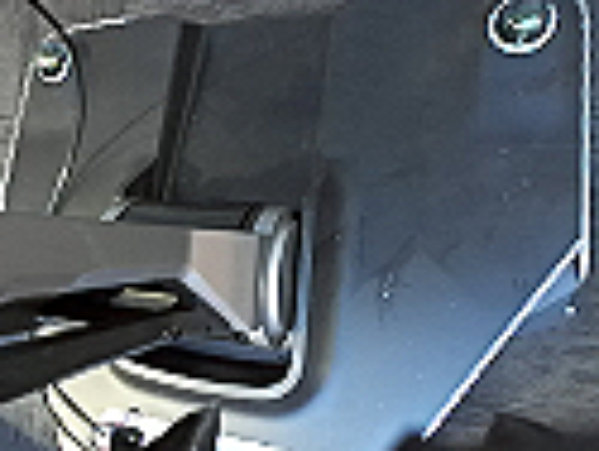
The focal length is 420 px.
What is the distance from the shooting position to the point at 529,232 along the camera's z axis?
1.210ft

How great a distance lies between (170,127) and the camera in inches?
19.40

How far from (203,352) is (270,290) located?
0.154 meters

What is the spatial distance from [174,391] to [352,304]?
0.201m

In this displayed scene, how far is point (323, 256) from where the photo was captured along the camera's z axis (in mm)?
405

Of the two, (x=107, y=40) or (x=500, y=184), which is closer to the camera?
(x=500, y=184)

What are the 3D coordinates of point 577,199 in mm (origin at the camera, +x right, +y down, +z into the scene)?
(235, -22, 364)

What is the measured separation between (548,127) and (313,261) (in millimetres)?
240

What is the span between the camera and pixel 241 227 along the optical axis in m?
0.349

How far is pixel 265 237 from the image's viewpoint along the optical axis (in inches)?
13.32

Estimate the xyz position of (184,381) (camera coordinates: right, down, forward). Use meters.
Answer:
(-0.113, 0.154, 0.405)

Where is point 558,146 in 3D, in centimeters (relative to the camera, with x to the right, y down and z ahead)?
(22.5, -6.9, 37.4)

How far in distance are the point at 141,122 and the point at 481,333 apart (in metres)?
0.427

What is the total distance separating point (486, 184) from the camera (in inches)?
15.09

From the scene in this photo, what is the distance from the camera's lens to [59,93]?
53.2cm

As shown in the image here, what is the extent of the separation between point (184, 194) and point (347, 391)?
277 millimetres

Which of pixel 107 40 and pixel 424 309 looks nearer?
pixel 424 309

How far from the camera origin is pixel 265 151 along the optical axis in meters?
0.476

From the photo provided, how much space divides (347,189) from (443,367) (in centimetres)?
18.2

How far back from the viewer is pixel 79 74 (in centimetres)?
52.9
